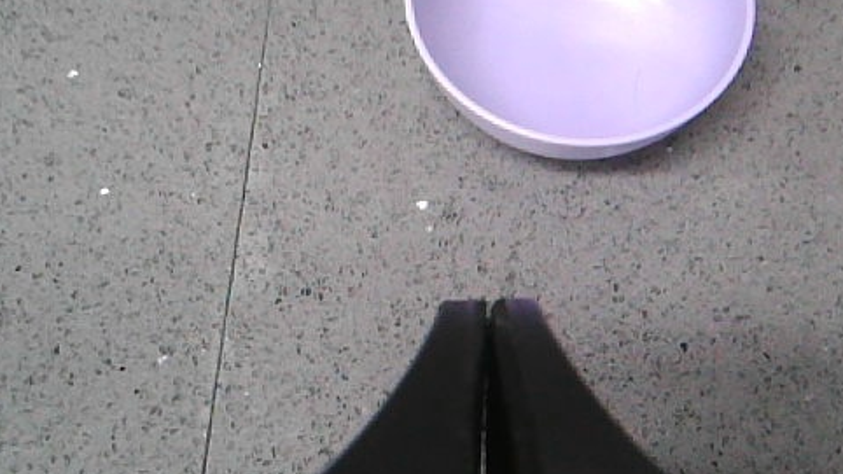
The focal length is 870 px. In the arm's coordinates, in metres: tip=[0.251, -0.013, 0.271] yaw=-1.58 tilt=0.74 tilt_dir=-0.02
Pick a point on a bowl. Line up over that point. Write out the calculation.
Bowl: pixel (579, 2)
Where the gripper would land: (471, 437)
Offset right in the image ≈ 0.043 m
Offset up in the image ≈ 0.181 m
Image right, in the arm's axes = (cos(yaw), sin(yaw)) = (cos(-1.58), sin(-1.58)) = (-0.009, -1.000)
Image up, in the arm's axes = (-sin(yaw), cos(yaw)) = (1.000, -0.009)
Move = offset right × image right + offset up × image up = 0.043 × (-0.009, -1.000) + 0.181 × (1.000, -0.009) = (0.181, -0.045) m
Target = tip + move = (0.251, -0.013) + (0.181, -0.045) = (0.432, -0.058) m
Distance to move = √(0.181² + (-0.045)²) = 0.187 m
Lined up to begin with (within 0.02 m)? 0.187 ≥ 0.02, so no
